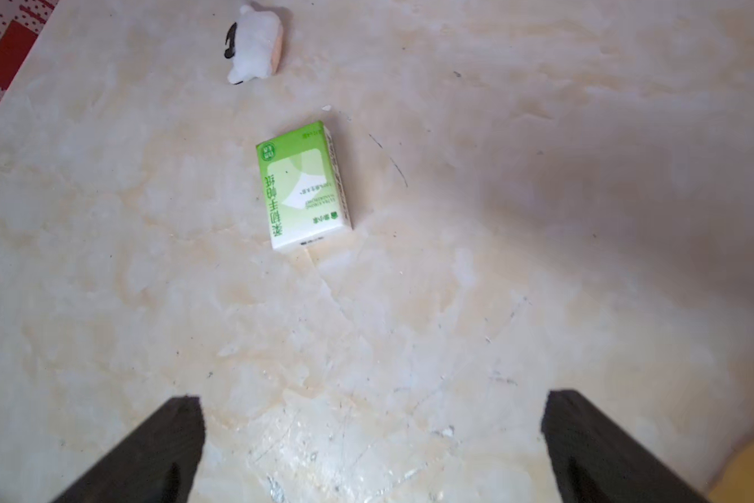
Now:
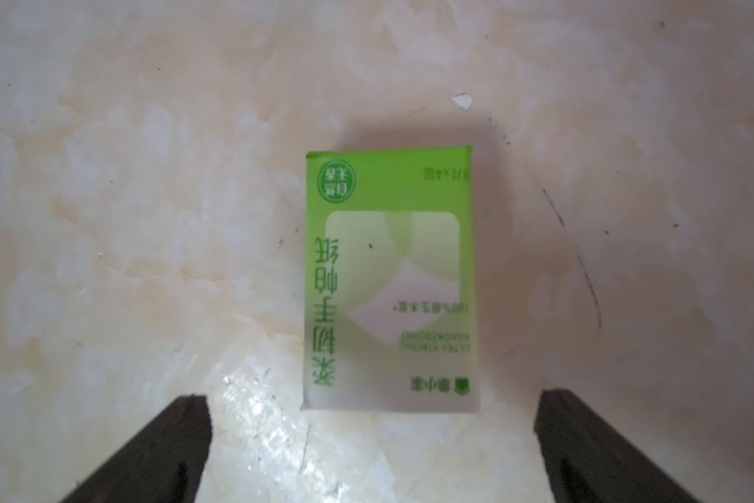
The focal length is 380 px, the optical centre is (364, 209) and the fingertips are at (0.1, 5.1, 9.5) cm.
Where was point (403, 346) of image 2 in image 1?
[307, 207]
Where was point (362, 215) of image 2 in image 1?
[280, 161]
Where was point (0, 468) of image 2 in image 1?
[137, 360]
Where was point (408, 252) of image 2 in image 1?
[302, 169]
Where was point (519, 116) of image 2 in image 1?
[352, 106]
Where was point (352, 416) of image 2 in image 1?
[302, 260]
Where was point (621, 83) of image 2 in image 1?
[392, 78]
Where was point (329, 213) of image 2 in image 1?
[267, 165]
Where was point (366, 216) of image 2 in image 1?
[282, 161]
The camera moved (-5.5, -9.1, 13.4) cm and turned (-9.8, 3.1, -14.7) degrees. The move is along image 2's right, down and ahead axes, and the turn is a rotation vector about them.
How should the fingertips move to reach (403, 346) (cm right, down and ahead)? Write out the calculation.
In image 1: (307, 207)
Lens distortion: small
With the camera's turn undone = (307, 207) rotated by (9.8, -3.1, 14.7) degrees = (296, 124)
Parallax in y = 124 - 346 = -222 px
Pixels from centre = 124 - 209 = -85 px
Depth = (focal length * move down - pixels from centre * move ahead) / parallax = (380 * (-9.1) - (-85) * 13.4) / (-222) = (-3458 - (-1139)) / (-222) = -2319 / (-222) = 10.4 cm
Right of the camera: about 1.1 cm
Down from the camera: about 3.5 cm
From the fingertips = (right, down, depth) - fingertips = (1.1, 3.5, 10.4) - (0.1, 5.1, 9.5) = (1.0, -1.6, 0.9) cm
Between the fingers? no
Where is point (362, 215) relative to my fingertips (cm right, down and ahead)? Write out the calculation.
In image 1: (280, 161)
Lens distortion: small
With the camera's turn undone = (280, 161) rotated by (9.8, -3.1, 14.7) degrees = (279, 68)
Parallax in y = 68 - 215 = -147 px
Pixels from centre = 68 - 209 = -141 px
Depth = (focal length * move down - pixels from centre * move ahead) / parallax = (380 * (-9.1) - (-141) * 13.4) / (-147) = (-3458 - (-1889.4)) / (-147) = -1568.6 / (-147) = 10.7 cm
Right of the camera = (x - centre x) * depth / focal length = (362 - 364) * 10.7 / 380 = -0.1 cm
Down from the camera = (y - centre y) * depth / focal length = (215 - 209) * 10.7 / 380 = 0.2 cm
From the fingertips = (right, down, depth) - fingertips = (-0.1, 0.2, 10.7) - (0.1, 5.1, 9.5) = (-0.2, -4.9, 1.2) cm
Between the fingers? no
